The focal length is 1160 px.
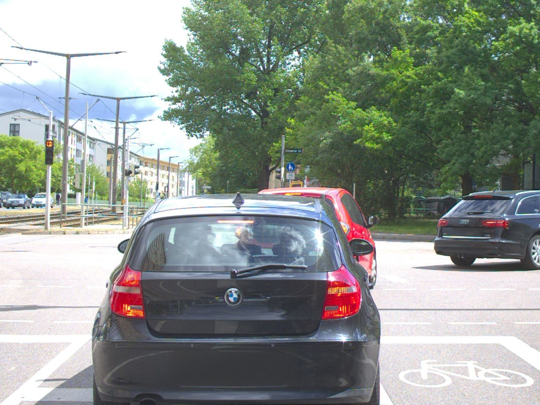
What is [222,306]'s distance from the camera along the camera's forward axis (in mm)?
6218

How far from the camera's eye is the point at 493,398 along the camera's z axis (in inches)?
326

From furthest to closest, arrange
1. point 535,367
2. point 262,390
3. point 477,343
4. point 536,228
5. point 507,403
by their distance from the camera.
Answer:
1. point 536,228
2. point 477,343
3. point 535,367
4. point 507,403
5. point 262,390

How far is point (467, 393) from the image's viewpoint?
331 inches

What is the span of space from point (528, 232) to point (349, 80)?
38.1 meters

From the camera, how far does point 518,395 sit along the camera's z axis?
8.32 metres

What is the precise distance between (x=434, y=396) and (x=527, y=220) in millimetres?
13100

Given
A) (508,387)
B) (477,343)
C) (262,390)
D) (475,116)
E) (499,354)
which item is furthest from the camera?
(475,116)

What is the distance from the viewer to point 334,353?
621cm

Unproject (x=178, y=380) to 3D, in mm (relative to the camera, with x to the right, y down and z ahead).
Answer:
(-504, 969, 6353)

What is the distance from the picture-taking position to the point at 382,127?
49414 mm

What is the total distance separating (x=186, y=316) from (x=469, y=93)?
116 ft

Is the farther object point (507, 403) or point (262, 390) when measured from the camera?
point (507, 403)

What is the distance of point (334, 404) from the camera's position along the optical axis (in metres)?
6.24

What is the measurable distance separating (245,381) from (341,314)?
64 centimetres

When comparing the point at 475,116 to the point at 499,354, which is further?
the point at 475,116

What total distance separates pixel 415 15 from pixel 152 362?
162 ft

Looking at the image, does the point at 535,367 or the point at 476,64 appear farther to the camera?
the point at 476,64

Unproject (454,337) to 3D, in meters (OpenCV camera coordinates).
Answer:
(1.82, 1.32, 11.40)

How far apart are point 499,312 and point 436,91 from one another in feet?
123

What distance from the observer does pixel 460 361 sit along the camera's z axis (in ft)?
32.4

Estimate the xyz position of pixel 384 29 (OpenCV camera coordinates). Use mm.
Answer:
(5445, -8155, 54845)

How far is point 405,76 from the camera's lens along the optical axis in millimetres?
51276
